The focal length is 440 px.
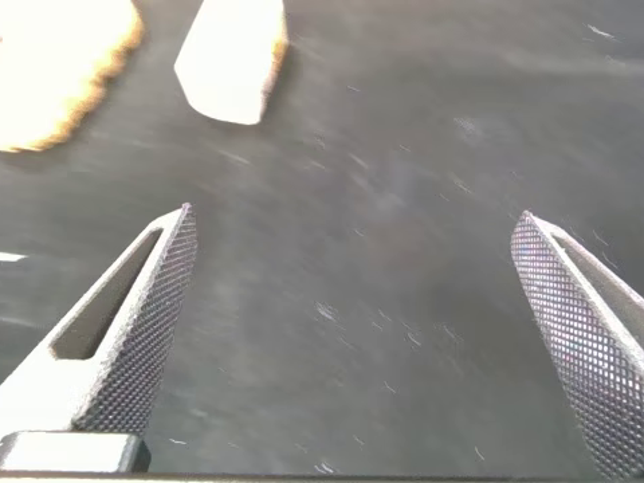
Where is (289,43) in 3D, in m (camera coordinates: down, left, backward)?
(-0.147, 0.024, -0.324)

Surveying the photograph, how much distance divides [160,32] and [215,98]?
0.102m

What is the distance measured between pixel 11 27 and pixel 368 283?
342 millimetres

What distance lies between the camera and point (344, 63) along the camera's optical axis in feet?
1.027

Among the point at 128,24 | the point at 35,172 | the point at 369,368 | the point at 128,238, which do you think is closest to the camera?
the point at 369,368

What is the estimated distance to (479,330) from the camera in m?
0.244

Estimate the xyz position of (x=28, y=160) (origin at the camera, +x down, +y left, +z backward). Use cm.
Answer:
(-5.7, 20.5, -30.2)

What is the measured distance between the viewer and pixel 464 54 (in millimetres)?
309

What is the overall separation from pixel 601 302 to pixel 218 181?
0.239 meters

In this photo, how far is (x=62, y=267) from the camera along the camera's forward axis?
27.2 cm

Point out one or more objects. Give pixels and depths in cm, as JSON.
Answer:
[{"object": "carton", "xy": [234, 57], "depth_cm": 27.4}]

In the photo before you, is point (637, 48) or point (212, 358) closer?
point (212, 358)

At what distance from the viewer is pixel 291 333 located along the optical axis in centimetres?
25.1

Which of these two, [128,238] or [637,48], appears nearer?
[128,238]

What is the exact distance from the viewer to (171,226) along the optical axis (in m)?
0.114

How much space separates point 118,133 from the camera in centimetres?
30.5

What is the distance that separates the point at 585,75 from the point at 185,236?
0.988ft

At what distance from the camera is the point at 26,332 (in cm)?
25.9
